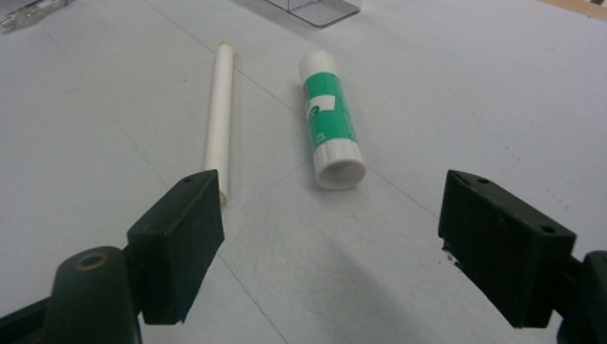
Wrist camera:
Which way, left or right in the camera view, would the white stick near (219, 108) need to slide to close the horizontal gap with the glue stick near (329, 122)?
right
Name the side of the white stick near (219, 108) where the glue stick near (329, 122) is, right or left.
right
